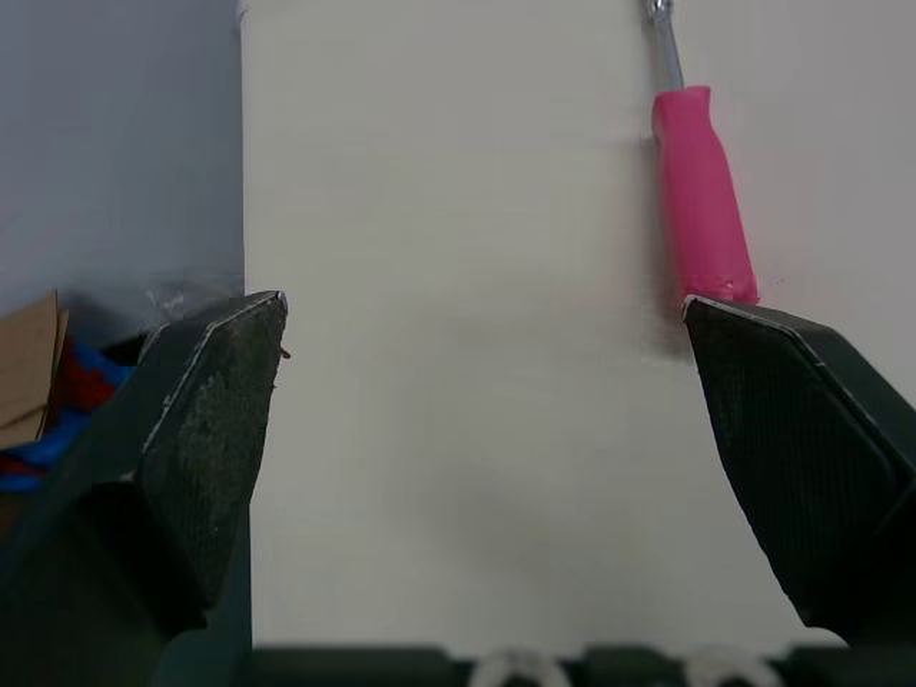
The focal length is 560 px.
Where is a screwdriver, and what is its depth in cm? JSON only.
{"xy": [707, 242], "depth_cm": 16.0}
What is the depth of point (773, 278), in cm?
16.3
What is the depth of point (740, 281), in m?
0.150
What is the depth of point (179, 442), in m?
0.060
